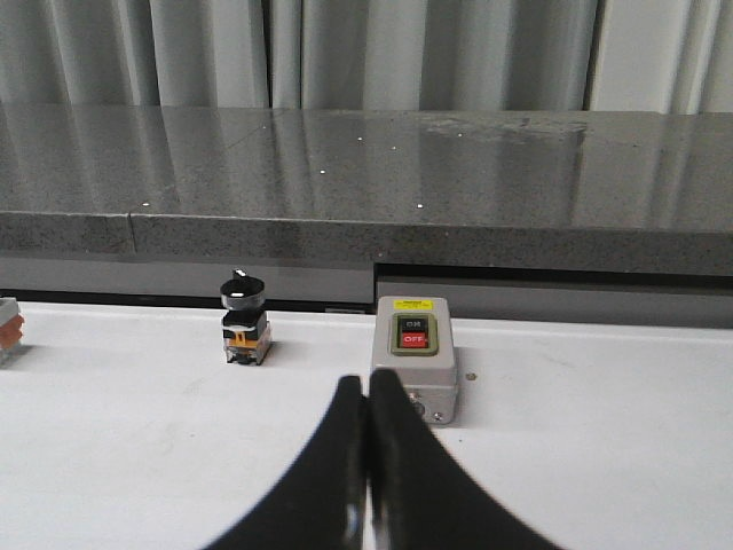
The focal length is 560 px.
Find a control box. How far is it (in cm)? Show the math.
Pixel: (414, 335)
Endpoints: (372, 359), (455, 359)
Span in the image = 455 - 372 = 83 px
Physical span ~ 5.6 cm
Depth = focal length * physical span / span in the image = 560 * 5.6 / 83 = 37.8 cm
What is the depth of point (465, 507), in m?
0.068
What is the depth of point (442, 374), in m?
0.374
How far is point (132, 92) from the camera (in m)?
1.111
